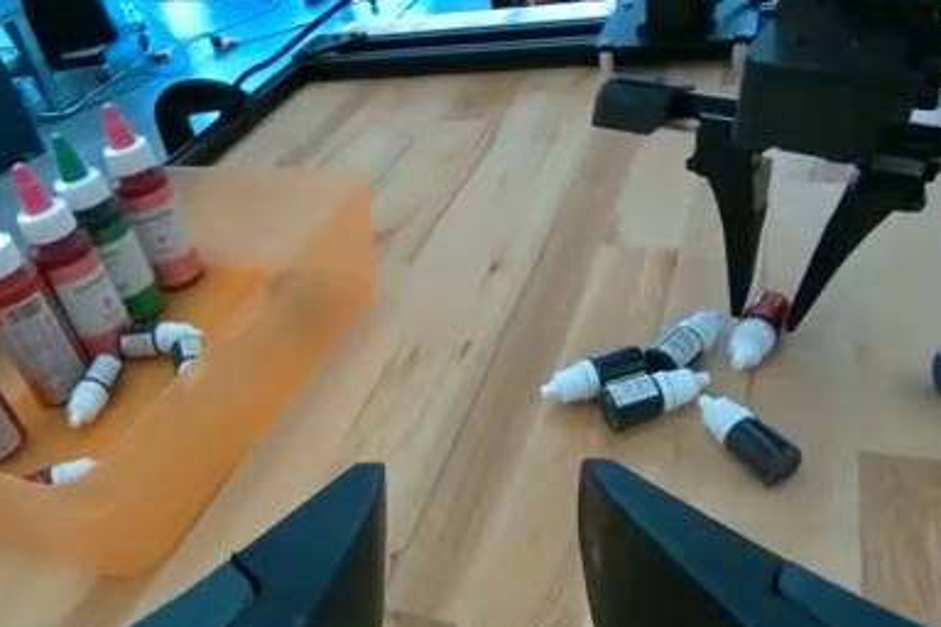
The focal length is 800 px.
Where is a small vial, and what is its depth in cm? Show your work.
Location: (760, 449)
Edges: (704, 396), (791, 475)
Span in pixels = sqrt((791 - 704)^2 + (475 - 396)^2) = 118 px
True span ≈ 4.8 cm
Distance from the camera = focal length * true span / span in pixels = 800 * 4.8 / 118 = 32.5 cm
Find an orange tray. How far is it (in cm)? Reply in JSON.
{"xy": [280, 221], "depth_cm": 49.4}
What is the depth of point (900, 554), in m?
0.277
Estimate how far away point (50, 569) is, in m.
0.349
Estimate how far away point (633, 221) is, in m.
0.482
